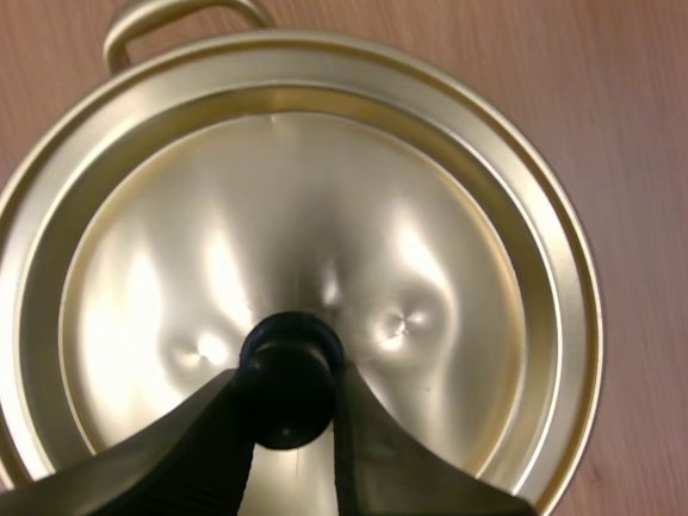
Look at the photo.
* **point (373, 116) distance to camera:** 0.137 meters
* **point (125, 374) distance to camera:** 0.146 meters
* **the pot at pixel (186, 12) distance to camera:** 0.217 meters
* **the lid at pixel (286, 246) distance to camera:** 0.145 meters
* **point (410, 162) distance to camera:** 0.141 meters
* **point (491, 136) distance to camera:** 0.132 meters
